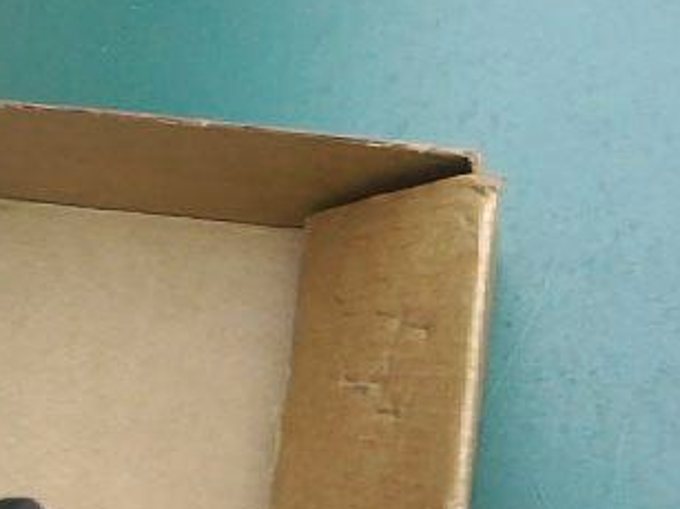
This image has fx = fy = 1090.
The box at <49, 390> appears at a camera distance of 375 millimetres.
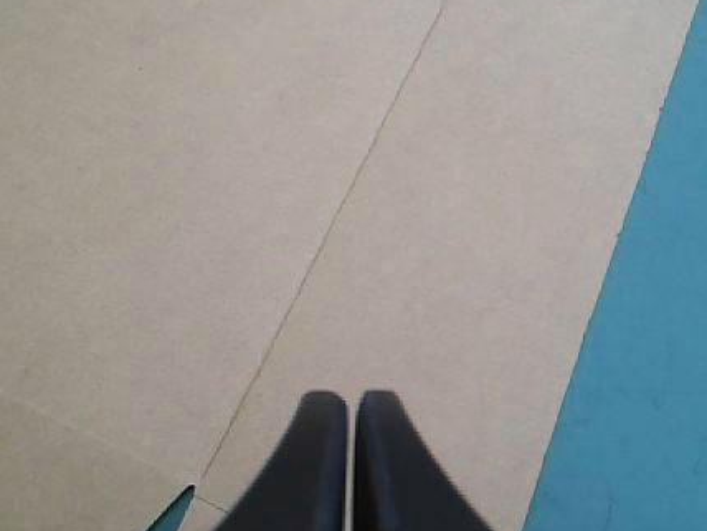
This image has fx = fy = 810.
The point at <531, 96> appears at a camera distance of 332 millimetres.
